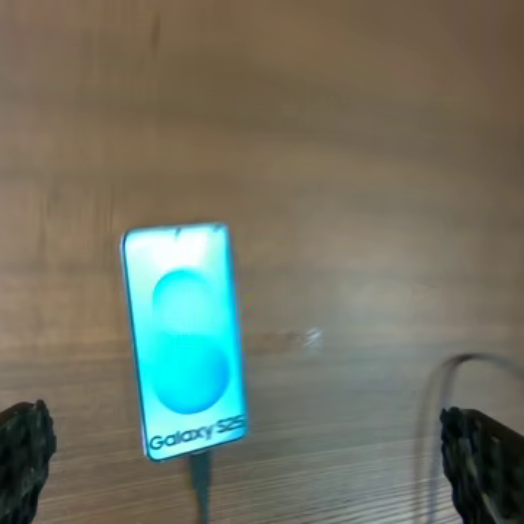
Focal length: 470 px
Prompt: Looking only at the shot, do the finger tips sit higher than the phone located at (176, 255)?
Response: No.

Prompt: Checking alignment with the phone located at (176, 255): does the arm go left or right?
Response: Left.

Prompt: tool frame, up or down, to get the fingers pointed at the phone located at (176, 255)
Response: Down.

